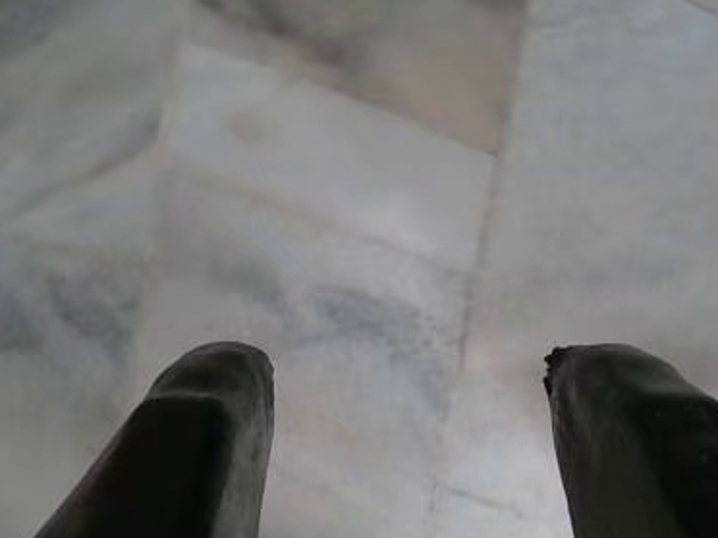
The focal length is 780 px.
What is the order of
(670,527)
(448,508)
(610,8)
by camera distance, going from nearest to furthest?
(670,527), (448,508), (610,8)

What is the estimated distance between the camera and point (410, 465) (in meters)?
0.644

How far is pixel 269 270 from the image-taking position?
0.680 metres

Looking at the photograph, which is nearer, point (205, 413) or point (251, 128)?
point (205, 413)

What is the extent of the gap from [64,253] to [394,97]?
0.323m

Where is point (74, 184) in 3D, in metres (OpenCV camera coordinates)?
(-0.253, -0.075, 0.702)

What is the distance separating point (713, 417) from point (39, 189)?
0.711 metres

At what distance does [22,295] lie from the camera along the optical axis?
0.681m

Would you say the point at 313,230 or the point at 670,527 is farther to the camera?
the point at 313,230

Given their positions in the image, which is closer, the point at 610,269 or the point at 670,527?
the point at 670,527

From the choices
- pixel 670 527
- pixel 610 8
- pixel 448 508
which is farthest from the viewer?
pixel 610 8

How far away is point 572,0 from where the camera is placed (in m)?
0.733

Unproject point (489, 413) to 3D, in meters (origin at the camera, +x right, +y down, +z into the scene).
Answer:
(0.110, 0.123, 0.652)

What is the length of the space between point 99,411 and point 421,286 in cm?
29.4

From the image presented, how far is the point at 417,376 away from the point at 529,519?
150mm

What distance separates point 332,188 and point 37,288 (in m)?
0.271

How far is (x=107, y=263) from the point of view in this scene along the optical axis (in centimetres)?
68.5

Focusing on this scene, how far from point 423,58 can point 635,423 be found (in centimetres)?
68.0

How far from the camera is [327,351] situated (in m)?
0.665

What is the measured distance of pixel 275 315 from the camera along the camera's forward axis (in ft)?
2.205

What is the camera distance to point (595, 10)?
73.1 cm

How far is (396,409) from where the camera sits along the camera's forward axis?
65.4 cm

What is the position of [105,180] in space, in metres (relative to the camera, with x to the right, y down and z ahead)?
(-0.226, -0.078, 0.702)
